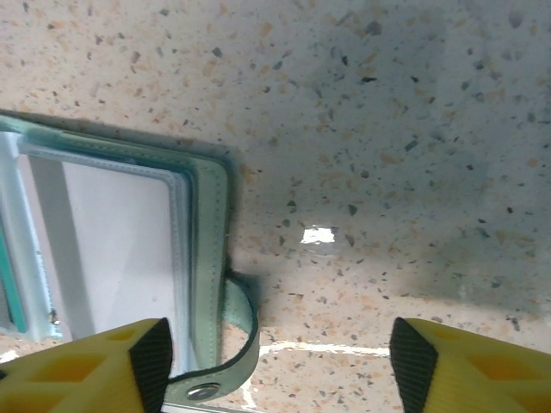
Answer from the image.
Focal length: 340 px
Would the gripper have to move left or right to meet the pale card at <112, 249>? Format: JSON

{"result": "left"}

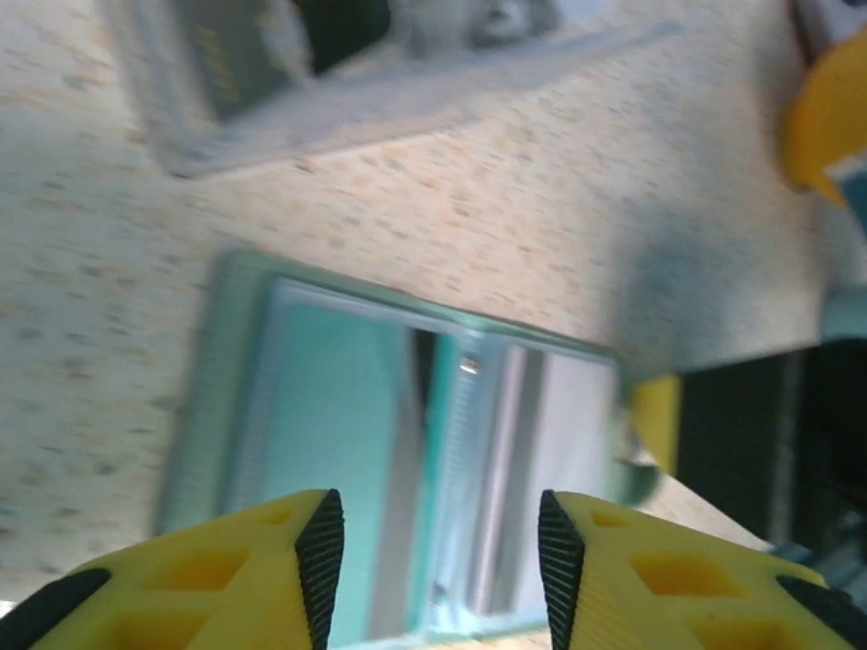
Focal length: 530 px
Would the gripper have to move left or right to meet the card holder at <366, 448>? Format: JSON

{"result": "left"}

